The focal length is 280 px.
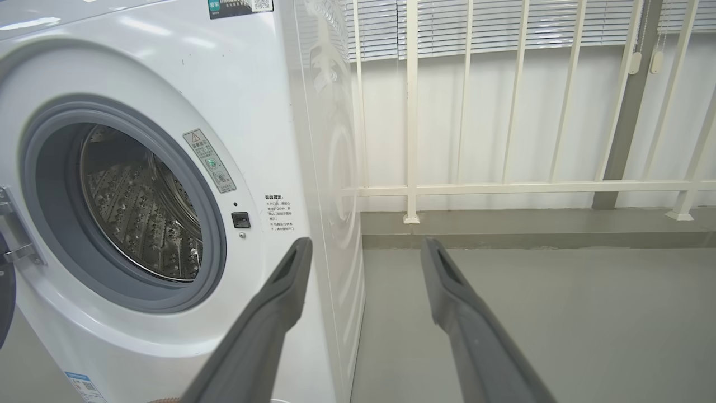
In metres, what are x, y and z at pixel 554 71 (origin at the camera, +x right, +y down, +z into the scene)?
(0.749, -0.471, 1.005)

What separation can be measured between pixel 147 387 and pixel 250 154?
0.508m

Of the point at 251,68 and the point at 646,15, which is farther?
the point at 646,15

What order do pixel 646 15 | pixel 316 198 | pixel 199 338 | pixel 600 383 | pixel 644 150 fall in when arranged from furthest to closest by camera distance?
pixel 644 150 → pixel 646 15 → pixel 600 383 → pixel 199 338 → pixel 316 198

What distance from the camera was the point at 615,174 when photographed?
1.091m

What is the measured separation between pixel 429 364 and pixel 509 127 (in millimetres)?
887

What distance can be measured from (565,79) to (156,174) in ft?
4.528

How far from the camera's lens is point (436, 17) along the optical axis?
95.1 centimetres

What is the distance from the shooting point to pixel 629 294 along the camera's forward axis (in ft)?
2.460

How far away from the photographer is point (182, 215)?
674 mm

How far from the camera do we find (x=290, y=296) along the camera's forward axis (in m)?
0.077

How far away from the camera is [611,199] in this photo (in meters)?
1.159

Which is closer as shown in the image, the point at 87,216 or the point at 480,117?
the point at 87,216

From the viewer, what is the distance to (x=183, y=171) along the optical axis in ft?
1.125

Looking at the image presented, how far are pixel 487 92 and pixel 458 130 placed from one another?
0.171 metres

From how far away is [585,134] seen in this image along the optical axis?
1.072 meters

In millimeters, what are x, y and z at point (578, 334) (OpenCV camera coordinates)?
(550, 341, 651)

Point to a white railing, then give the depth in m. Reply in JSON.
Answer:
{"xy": [503, 185], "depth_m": 1.105}
